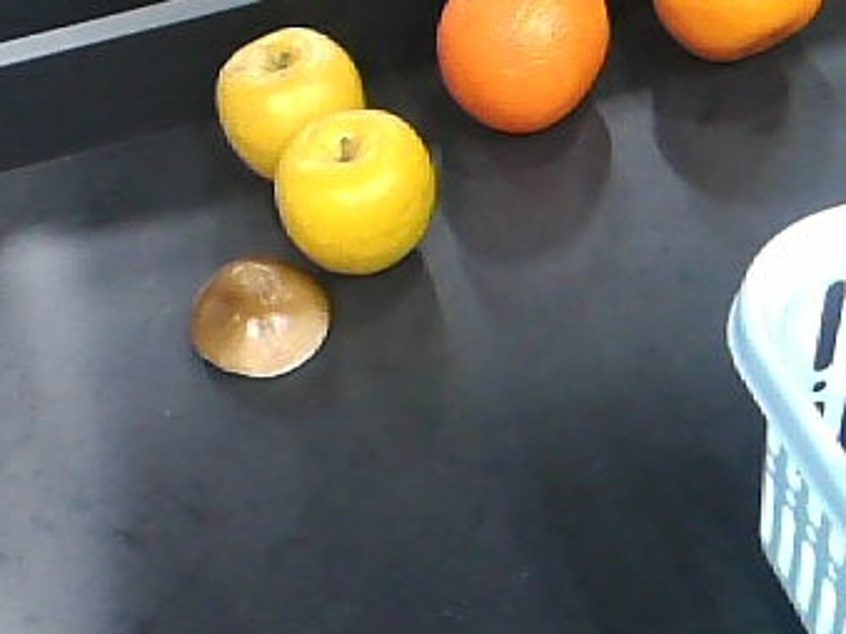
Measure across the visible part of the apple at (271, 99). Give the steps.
True size ≈ 7.7 cm
Endpoints: (225, 134), (341, 47)
Apparent size = √((341 - 225)² + (134 - 47)²) = 145 px
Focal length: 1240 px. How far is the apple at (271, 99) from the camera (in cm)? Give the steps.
Depth = focal length · true size / apparent size = 1240 · 7.7 / 145 = 65.8 cm
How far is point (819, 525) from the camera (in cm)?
40.9
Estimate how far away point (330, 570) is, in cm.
54.1
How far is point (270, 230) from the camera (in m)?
0.682
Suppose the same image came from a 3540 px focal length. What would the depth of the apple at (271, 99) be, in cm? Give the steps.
Depth = focal length · true size / apparent size = 3540 · 7.7 / 145 = 188.0 cm
